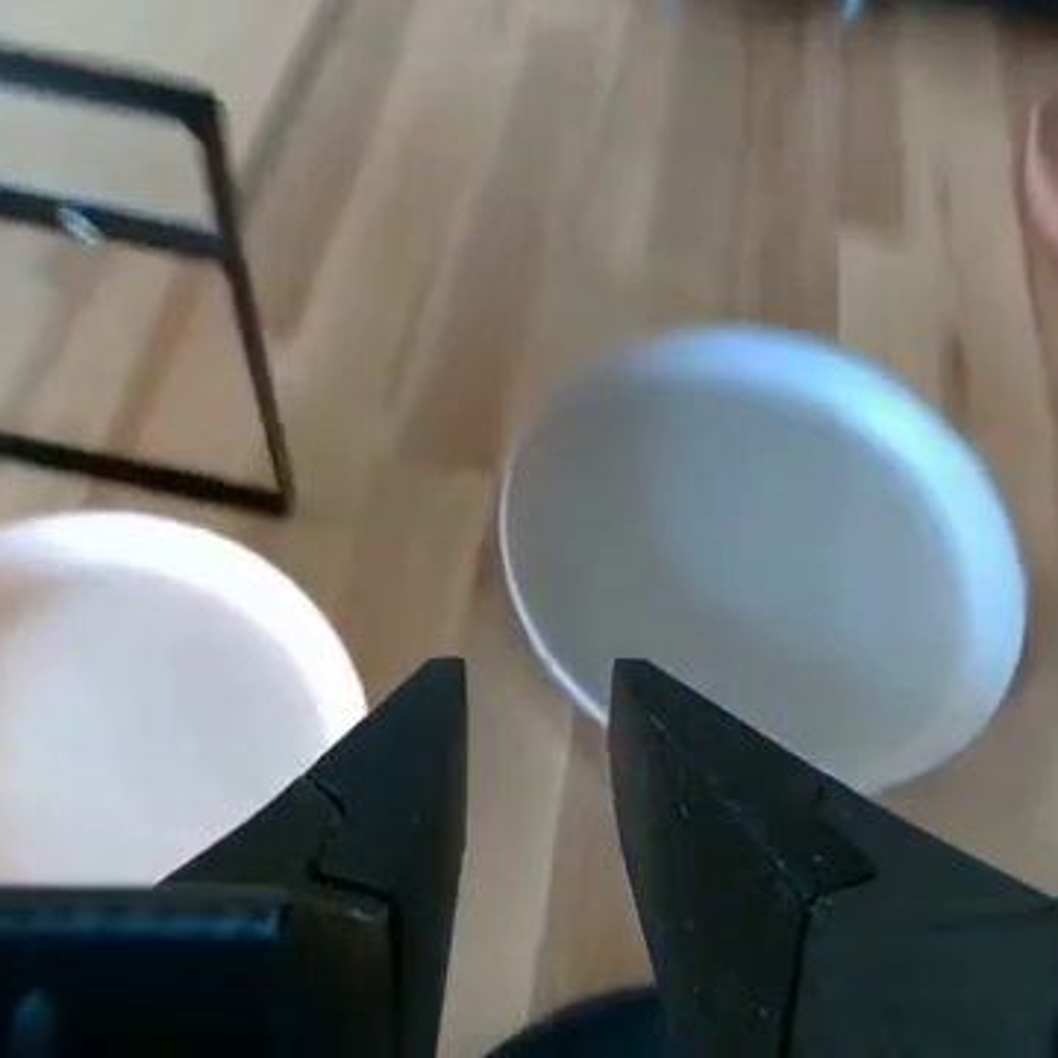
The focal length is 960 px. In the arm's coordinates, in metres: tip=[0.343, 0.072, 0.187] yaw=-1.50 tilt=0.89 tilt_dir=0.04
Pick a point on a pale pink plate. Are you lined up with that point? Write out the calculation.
Pale pink plate: pixel (48, 706)
Where the gripper would land if it went straight down: (476, 954)
Offset right in the picture ≈ -0.141 m
Offset up in the picture ≈ 0.073 m
Picture right, in the arm's axes = (cos(yaw), sin(yaw)) = (cos(-1.50), sin(-1.50)) = (0.071, -0.997)
Picture up, in the arm's axes = (-sin(yaw), cos(yaw)) = (0.997, 0.071)
Move = offset right × picture right + offset up × picture up = -0.141 × (0.071, -0.997) + 0.073 × (0.997, 0.071) = (0.063, 0.146) m
New position = tip + move = (0.343, 0.072) + (0.063, 0.146) = (0.406, 0.218) m
Distance to move = √(0.063² + 0.146²) = 0.159 m
Lined up (within 0.02 m)? 0.159 ≥ 0.02, so no
